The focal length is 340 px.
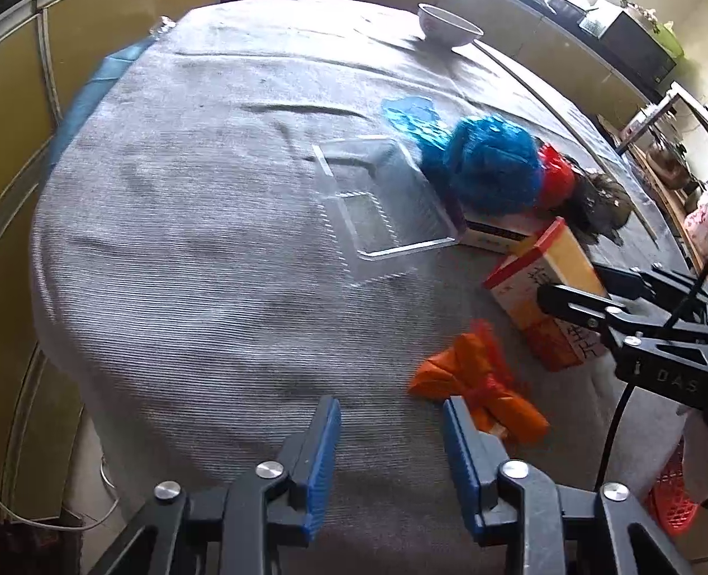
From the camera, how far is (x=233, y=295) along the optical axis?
169 mm

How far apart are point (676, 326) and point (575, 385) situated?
104mm

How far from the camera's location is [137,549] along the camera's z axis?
0.044 metres

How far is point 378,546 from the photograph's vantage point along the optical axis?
125 millimetres

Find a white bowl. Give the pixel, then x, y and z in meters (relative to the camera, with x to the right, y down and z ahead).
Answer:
[448, 27], at (0.137, -0.427, 0.423)

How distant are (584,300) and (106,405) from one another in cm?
25.0

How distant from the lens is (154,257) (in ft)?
0.547

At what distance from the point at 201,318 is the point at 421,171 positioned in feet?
0.618

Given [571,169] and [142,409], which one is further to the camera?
[571,169]

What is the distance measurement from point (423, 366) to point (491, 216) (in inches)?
5.04

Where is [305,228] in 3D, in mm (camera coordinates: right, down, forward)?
(-29, -35, 202)

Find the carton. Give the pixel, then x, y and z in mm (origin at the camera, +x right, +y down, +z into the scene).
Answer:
(524, 281), at (101, -5, 187)

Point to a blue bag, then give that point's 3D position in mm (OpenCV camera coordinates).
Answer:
[490,164], at (81, -77, 188)

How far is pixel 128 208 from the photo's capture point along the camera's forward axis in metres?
0.176

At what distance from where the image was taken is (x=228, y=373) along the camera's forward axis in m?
0.148

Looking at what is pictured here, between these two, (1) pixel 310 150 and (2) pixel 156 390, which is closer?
(2) pixel 156 390

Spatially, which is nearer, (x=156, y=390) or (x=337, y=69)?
(x=156, y=390)

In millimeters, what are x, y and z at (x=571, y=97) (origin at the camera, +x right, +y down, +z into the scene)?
(993, -944, 1213)

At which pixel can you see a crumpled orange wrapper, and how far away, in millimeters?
(479,381), 156 millimeters

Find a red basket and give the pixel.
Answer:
(675,493)

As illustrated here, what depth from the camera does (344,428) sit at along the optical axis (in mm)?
150

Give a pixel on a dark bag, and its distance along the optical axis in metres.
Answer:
(602, 205), 0.207 metres

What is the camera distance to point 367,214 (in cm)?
22.0
